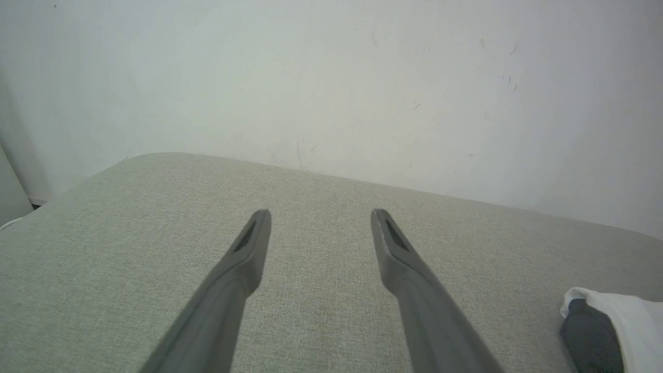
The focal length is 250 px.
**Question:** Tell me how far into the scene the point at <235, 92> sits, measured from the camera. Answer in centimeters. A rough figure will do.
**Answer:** Its depth is about 55 cm.

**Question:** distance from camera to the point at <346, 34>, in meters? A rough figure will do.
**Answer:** Estimated at 0.48 m.

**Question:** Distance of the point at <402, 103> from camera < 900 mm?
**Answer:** Yes.

